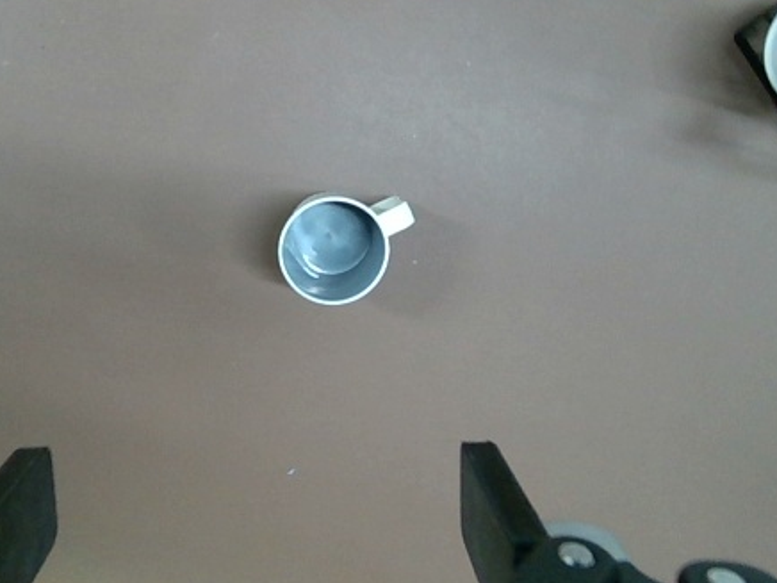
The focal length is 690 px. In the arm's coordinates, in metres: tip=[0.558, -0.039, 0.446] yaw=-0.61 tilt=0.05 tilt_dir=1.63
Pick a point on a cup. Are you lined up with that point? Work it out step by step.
Cup: pixel (334, 250)
Spot straight below the gripper: (303, 233)
Gap right in the image ≈ 0.026 m
Gap up in the image ≈ -0.016 m
Image right, in the arm's axes = (cos(yaw), sin(yaw)) = (cos(-0.61), sin(-0.61)) = (0.820, -0.573)
Image up, in the arm's axes = (-sin(yaw), cos(yaw)) = (0.573, 0.820)
Move = gap right * image right + gap up * image up = 0.026 * (0.820, -0.573) + (-0.016) * (0.573, 0.820) = (0.012, -0.028) m
Goal = tip + move = (0.558, -0.039) + (0.012, -0.028) = (0.570, -0.067) m
Length of the move = sqrt(0.012^2 + (-0.028)^2) = 0.030 m
Lined up (within 0.02 m)? 0.030 >= 0.02, so no
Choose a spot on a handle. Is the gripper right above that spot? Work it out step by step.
Handle: pixel (394, 214)
Spot straight below the gripper: (303, 233)
Gap right in the image ≈ 0.074 m
Gap up in the image ≈ 0.019 m
Image right, in the arm's axes = (cos(yaw), sin(yaw)) = (cos(-0.61), sin(-0.61)) = (0.820, -0.573)
Image up, in the arm's axes = (-sin(yaw), cos(yaw)) = (0.573, 0.820)
Move = gap right * image right + gap up * image up = 0.074 * (0.820, -0.573) + 0.019 * (0.573, 0.820) = (0.072, -0.027) m
Goal = tip + move = (0.558, -0.039) + (0.072, -0.027) = (0.630, -0.066) m
Length of the move = sqrt(0.072^2 + (-0.027)^2) = 0.077 m
Lined up (within 0.02 m)? 0.077 >= 0.02, so no
